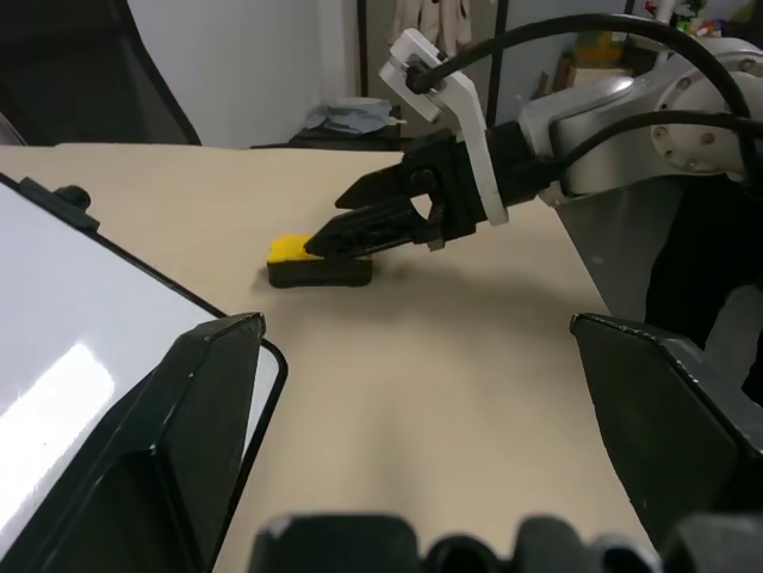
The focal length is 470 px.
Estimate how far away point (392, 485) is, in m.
0.202
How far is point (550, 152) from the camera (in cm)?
25.4
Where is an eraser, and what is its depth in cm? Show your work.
Pixel: (315, 262)
Edge pixels: (267, 260), (371, 260)
Apparent size = 371 - 267 = 104 px
Physical size ≈ 7.0 cm
Depth = focal length * physical size / apparent size = 470 * 7.0 / 104 = 31.6 cm
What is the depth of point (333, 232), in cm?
28.5
